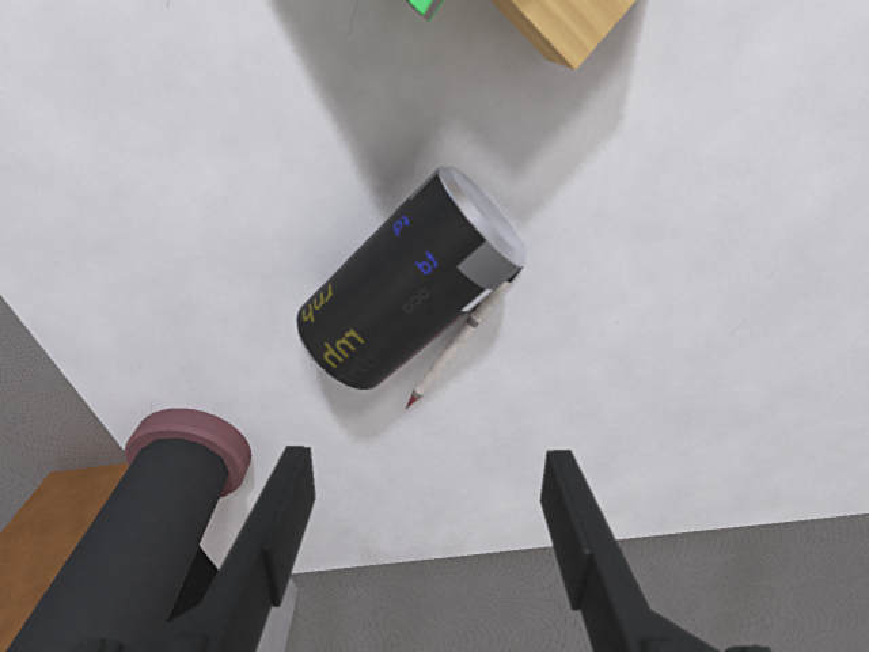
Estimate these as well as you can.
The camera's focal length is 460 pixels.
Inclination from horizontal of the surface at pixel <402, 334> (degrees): 13
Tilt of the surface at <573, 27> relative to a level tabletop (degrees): 0
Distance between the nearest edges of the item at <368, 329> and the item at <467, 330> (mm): 19
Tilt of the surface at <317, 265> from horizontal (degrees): 0
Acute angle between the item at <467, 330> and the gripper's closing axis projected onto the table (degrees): 60
